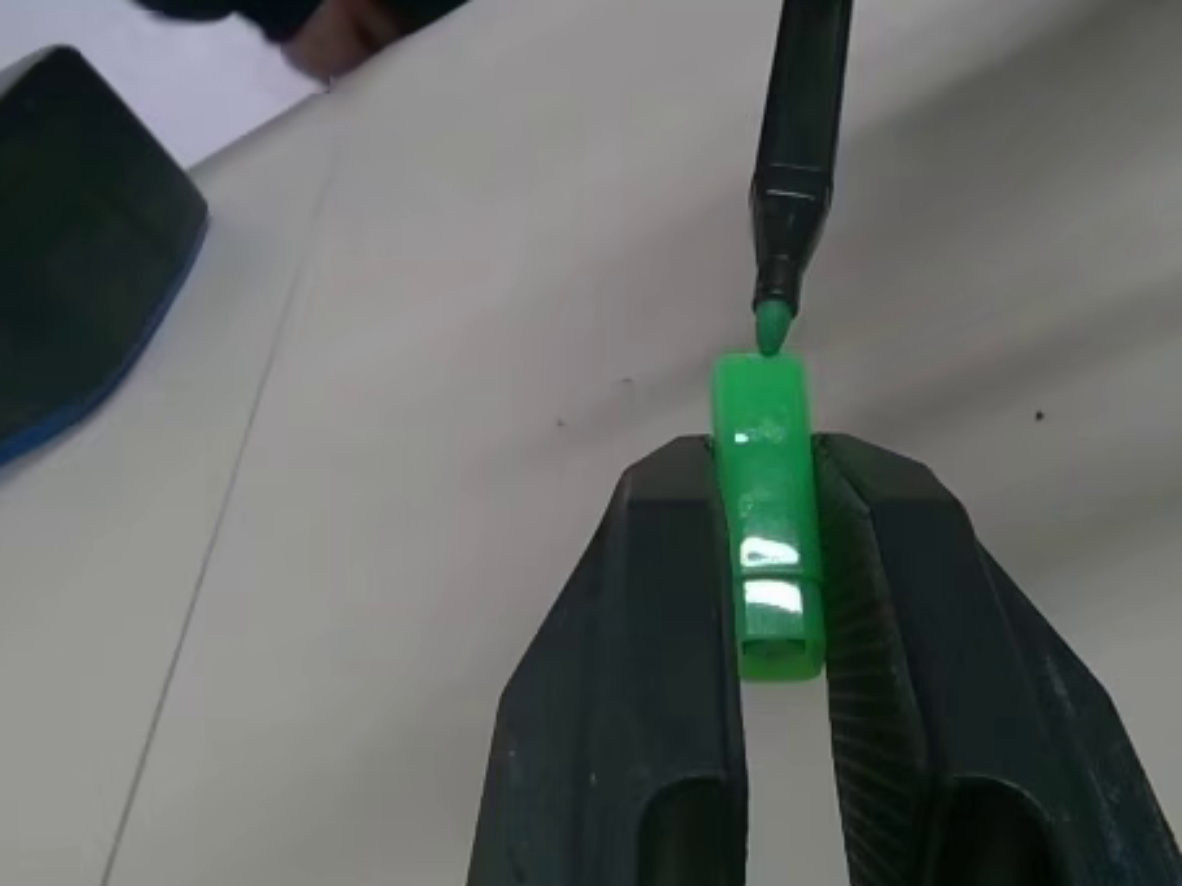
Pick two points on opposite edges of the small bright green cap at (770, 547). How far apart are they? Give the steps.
Actual size: about 3.1 cm
Endpoints: (755, 355), (781, 678)
Size in the image = sqrt((781 - 755)^2 + (678 - 355)^2) = 324 px
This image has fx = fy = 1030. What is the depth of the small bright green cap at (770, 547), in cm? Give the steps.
Depth = focal length * actual size / size in the image = 1030 * 3.1 / 324 = 9.9 cm
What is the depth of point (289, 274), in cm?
42.6
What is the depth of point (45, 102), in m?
0.447
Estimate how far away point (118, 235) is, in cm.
45.4
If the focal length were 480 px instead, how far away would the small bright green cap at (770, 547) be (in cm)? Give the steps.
Depth = focal length * actual size / size in the image = 480 * 3.1 / 324 = 4.6 cm
